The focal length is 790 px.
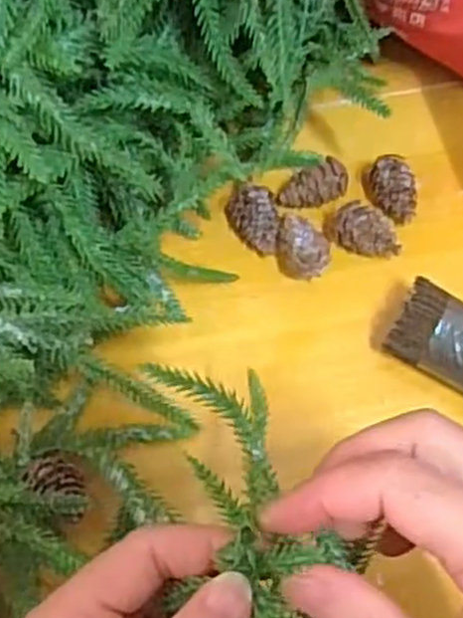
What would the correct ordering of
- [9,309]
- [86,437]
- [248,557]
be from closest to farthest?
[248,557] → [9,309] → [86,437]

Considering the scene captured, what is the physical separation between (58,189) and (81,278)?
3.9 cm

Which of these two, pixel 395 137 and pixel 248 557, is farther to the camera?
pixel 395 137

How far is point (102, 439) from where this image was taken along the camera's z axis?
35.8cm

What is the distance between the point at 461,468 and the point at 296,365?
18.0 cm

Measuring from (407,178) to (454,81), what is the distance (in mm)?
89

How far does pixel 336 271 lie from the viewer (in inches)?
15.84

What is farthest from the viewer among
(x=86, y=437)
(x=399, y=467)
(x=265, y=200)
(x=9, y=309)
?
(x=265, y=200)

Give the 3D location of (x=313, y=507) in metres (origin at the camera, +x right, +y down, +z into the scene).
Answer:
(0.022, 0.053, 0.208)

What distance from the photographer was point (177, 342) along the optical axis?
0.386m

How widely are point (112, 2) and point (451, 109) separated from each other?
22.7 cm

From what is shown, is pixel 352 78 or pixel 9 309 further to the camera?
pixel 352 78

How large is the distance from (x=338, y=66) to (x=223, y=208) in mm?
97

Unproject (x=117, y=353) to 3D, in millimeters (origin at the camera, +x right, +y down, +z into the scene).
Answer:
(-54, 21, 377)

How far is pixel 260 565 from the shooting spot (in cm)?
22.1

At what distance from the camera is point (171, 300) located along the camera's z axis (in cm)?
39.4

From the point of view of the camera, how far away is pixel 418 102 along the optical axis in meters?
0.448

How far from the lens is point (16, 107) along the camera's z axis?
312 mm

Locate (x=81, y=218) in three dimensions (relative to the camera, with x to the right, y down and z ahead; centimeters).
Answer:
(-6.4, -3.9, 34.8)

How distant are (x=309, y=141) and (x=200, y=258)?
0.300 feet

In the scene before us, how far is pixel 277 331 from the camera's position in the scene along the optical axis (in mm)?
392

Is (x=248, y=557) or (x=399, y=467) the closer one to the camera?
(x=399, y=467)

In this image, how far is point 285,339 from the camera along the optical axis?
1.284 ft
